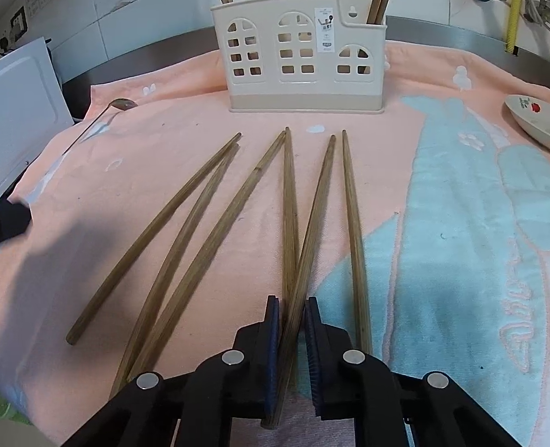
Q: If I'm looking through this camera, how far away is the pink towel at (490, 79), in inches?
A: 11.9 in from the camera.
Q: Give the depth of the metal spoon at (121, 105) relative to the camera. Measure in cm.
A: The metal spoon at (121, 105) sits about 39.6 cm away.
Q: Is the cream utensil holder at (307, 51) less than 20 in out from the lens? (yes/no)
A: Yes
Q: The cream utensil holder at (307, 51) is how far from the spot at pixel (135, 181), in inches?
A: The distance is about 8.7 in.
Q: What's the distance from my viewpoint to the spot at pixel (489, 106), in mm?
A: The camera is 300 mm from the spot at pixel (489, 106).
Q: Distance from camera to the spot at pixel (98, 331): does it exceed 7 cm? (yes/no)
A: Yes
